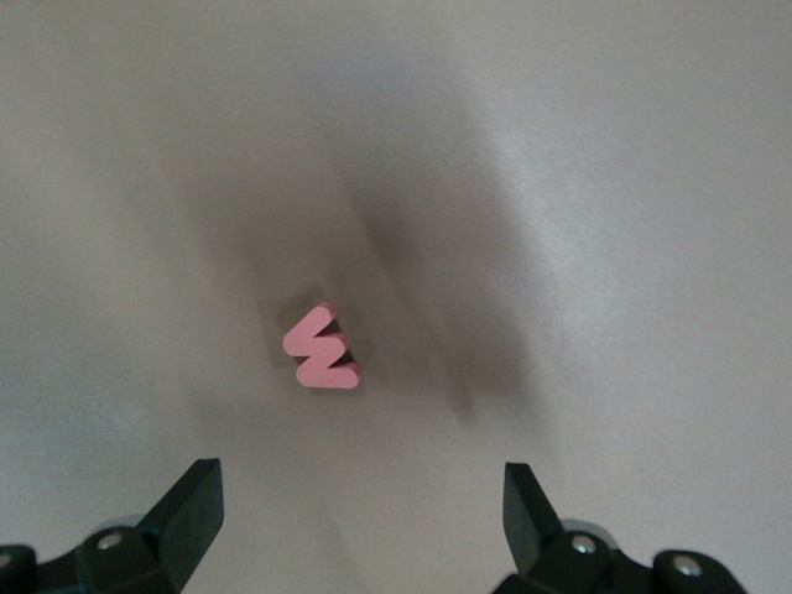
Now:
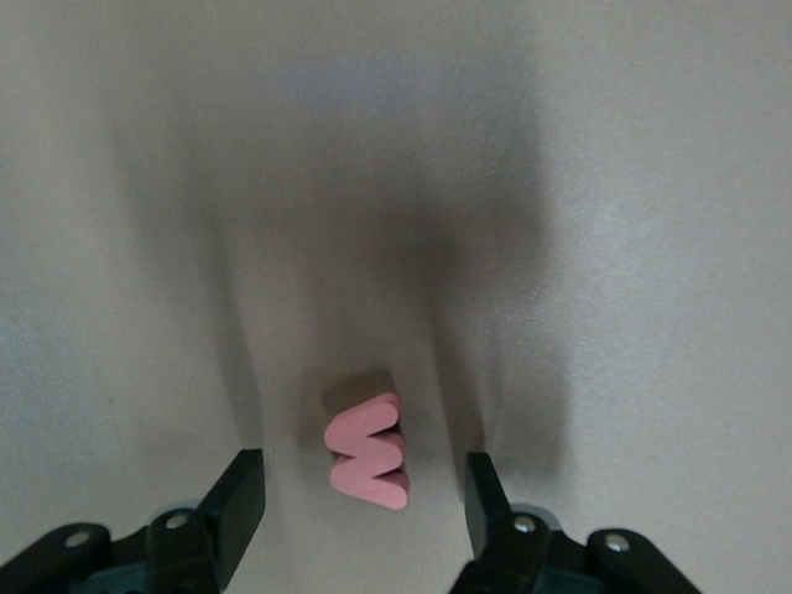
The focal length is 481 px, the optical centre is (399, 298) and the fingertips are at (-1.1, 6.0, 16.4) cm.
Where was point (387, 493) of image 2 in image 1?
[342, 378]
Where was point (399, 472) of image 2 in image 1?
[348, 360]
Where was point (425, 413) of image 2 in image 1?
[355, 311]
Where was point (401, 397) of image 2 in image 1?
[334, 303]
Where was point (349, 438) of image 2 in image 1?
[302, 343]
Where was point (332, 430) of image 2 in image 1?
[287, 340]
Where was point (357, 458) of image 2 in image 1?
[311, 356]
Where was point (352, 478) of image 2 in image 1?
[312, 373]
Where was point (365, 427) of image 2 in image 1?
[311, 330]
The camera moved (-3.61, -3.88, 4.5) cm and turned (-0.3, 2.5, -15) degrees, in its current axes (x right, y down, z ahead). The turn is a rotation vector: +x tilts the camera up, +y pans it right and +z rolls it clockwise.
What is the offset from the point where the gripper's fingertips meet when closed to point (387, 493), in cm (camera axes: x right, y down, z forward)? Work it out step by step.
Match in image 1: (342, 378)
Lens distortion: small
Corrected for the turn = (342, 378) rotated by (0.3, -2.5, 15) degrees = (302, 356)
Parallax in y = 356 - 493 = -137 px
Pixels from centre = 356 - 298 = 58 px
Depth = (focal length × move down - pixels from centre × move ahead) / parallax = (481 × (-3.88) - 58 × 4.5) / (-137) = (-1866.28 - 261) / (-137) = -2127.28 / (-137) = 15.5 cm
Right of the camera = (x - centre x) × depth / focal length = (387 - 399) × 15.5 / 481 = -0.4 cm
Down from the camera = (y - centre y) × depth / focal length = (493 - 298) × 15.5 / 481 = 6.3 cm
Offset = (right, down, depth) - fingertips = (-0.4, 6.3, 15.5) - (-1.1, 6.0, 16.4) = (0.7, 0.3, -0.9) cm
Between the fingers? yes
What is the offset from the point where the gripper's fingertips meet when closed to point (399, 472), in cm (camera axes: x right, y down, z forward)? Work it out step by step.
Match in image 1: (348, 360)
Lens distortion: small
Corrected for the turn = (348, 360) rotated by (0.3, -2.5, 15) degrees = (313, 340)
Parallax in y = 340 - 472 = -132 px
Pixels from centre = 340 - 298 = 42 px
Depth = (focal length × move down - pixels from centre × move ahead) / parallax = (481 × (-3.88) - 42 × 4.5) / (-132) = (-1866.28 - 189) / (-132) = -2055.28 / (-132) = 15.6 cm
Right of the camera = (x - centre x) × depth / focal length = (399 - 399) × 15.6 / 481 = 0.0 cm
Down from the camera = (y - centre y) × depth / focal length = (472 - 298) × 15.6 / 481 = 5.6 cm
Offset = (right, down, depth) - fingertips = (0.0, 5.6, 15.6) - (-1.1, 6.0, 16.4) = (1.1, -0.4, -0.8) cm
Between the fingers? yes
